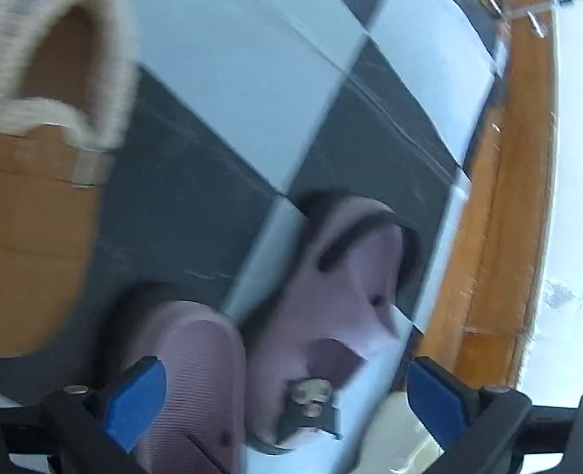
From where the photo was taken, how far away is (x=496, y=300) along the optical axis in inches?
27.23

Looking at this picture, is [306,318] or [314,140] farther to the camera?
[314,140]

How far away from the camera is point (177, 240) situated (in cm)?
38.5

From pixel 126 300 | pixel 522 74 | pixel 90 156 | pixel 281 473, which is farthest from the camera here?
pixel 522 74

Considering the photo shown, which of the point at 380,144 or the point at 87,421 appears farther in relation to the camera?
the point at 380,144

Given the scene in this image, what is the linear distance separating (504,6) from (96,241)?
1051 mm

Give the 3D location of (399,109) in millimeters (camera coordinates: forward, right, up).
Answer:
(619, 148, 175)

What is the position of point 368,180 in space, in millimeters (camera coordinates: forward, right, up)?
(565, 93, 69)

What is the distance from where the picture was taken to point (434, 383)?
11.3cm

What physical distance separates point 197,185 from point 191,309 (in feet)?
0.384

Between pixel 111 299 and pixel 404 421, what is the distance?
38.1cm

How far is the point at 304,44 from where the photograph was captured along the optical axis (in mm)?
496

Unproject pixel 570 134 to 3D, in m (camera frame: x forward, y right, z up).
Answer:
(0.751, 0.516, 0.195)

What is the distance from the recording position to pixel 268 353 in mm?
391

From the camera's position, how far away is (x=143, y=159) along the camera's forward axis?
1.197ft

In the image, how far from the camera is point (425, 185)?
65.7cm

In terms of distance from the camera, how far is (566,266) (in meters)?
0.647

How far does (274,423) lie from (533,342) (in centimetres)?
44.9

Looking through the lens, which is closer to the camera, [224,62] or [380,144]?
[224,62]

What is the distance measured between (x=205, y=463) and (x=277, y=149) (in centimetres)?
29.9

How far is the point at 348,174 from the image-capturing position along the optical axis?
537mm

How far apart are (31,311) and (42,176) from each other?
8.1 centimetres

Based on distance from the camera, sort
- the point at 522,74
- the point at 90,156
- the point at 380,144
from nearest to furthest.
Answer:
the point at 90,156
the point at 380,144
the point at 522,74
